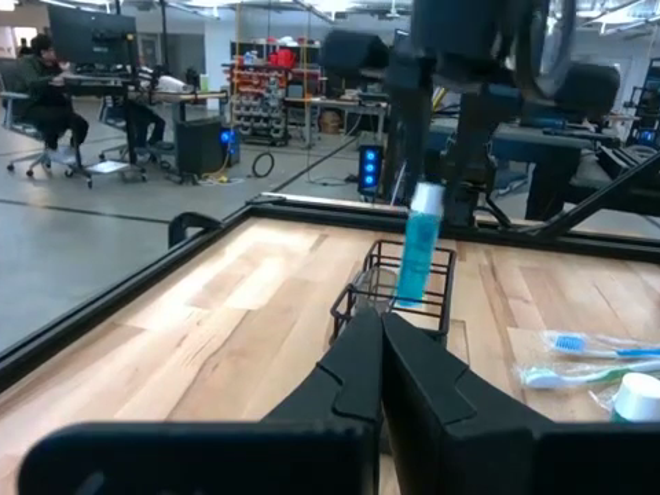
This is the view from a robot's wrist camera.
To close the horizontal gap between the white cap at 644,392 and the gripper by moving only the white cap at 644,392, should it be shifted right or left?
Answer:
Left.
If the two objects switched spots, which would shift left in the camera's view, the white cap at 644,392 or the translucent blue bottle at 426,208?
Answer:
The white cap.
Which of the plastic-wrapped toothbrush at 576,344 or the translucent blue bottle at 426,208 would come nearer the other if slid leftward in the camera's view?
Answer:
The plastic-wrapped toothbrush.
